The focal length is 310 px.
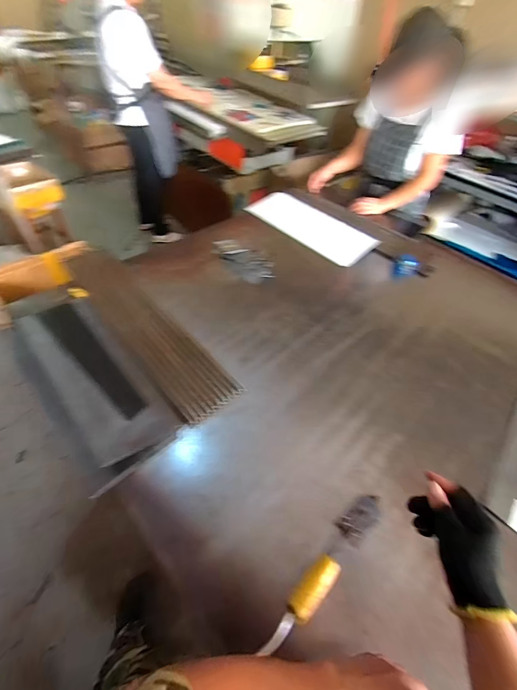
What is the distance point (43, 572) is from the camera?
1141 millimetres

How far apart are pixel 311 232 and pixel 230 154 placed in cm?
113.9

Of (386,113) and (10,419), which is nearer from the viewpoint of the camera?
(386,113)

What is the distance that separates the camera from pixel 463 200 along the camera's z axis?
2188 mm

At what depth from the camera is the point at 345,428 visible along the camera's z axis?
0.711 meters

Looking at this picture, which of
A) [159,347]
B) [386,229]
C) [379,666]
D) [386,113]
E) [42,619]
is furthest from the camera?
[386,229]

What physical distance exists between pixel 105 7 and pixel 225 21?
0.743 m

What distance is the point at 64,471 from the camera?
4.146 ft

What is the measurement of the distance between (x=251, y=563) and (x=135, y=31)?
2598mm

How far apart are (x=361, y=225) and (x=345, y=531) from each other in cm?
140.4

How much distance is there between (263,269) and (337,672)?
96.6 cm

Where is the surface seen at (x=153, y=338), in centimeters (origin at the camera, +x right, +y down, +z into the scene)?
(-29.0, -1.7, 85.7)

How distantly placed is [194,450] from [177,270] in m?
0.586

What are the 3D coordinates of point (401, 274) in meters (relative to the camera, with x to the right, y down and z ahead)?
(0.557, -0.275, 1.207)

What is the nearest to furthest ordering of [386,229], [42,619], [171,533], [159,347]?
[171,533] < [159,347] < [42,619] < [386,229]

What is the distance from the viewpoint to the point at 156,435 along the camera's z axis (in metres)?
0.682

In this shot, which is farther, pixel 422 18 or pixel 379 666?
pixel 422 18

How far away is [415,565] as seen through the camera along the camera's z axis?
58.4 cm

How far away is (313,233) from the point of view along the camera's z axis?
131.6 cm

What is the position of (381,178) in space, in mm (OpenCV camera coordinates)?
(580, -783, 1464)

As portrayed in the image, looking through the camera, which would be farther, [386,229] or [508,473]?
[386,229]

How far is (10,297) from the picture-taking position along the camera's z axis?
1245 millimetres

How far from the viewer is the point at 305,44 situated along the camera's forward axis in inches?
83.77
